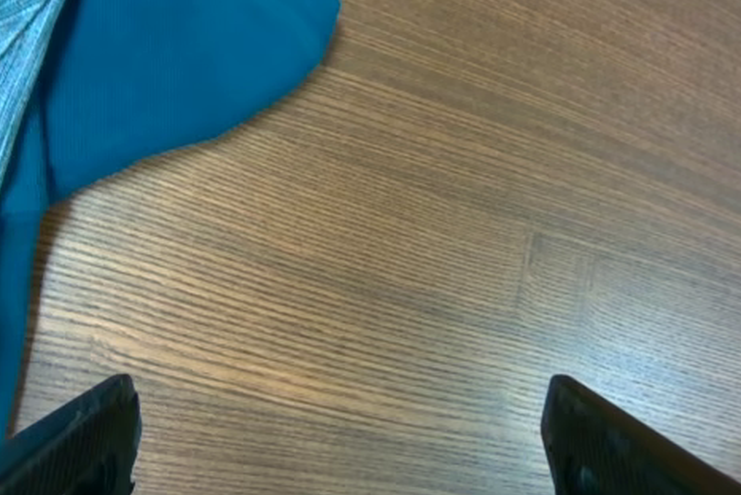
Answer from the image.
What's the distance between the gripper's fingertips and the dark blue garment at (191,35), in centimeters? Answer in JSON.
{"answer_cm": 15.1}
